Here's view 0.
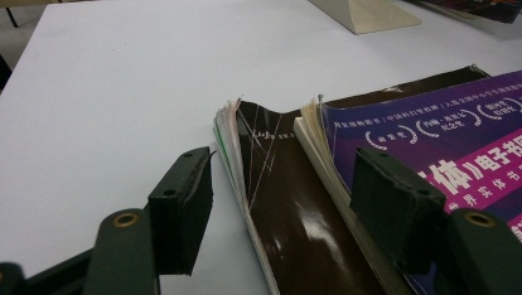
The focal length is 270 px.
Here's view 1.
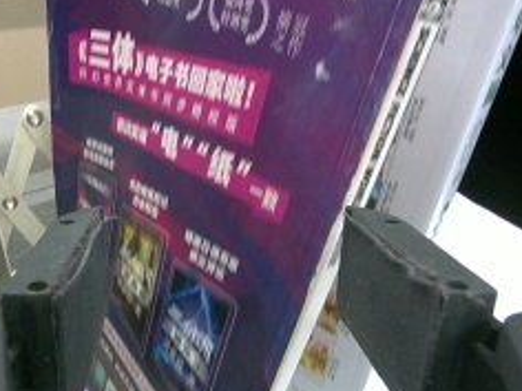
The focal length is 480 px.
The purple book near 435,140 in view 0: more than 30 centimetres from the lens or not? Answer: no
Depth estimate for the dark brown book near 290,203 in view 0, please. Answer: roughly 12.3 centimetres
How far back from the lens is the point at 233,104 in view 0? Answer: roughly 13.9 centimetres
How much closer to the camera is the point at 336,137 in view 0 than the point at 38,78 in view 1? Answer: 125.8 centimetres
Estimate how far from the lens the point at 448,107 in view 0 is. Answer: roughly 15.5 centimetres
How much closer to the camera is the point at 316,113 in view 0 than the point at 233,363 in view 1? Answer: 3.2 centimetres
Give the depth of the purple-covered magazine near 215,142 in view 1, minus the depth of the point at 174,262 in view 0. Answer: 9.4 centimetres
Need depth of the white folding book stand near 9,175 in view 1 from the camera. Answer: roughly 28.1 centimetres
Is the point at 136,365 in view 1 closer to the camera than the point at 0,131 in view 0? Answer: no
